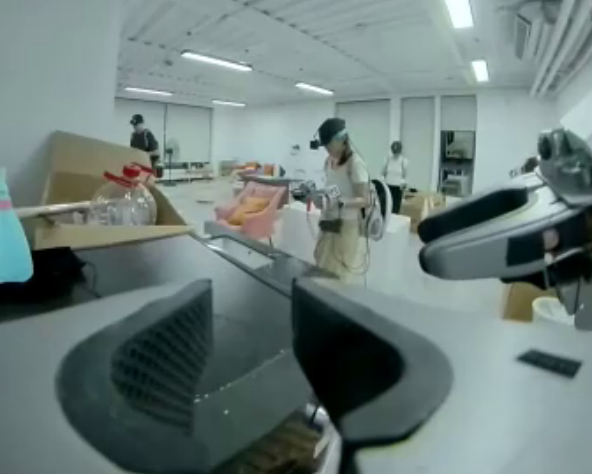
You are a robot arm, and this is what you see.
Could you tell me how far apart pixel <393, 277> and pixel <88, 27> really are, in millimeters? 3572
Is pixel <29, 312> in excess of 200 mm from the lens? yep
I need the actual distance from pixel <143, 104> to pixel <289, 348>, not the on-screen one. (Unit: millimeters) 6217
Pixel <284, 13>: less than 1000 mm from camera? nope
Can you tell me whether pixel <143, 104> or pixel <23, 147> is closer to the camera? pixel <23, 147>
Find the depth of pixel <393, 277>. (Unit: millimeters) 3175
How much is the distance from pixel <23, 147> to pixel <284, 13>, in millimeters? 2824
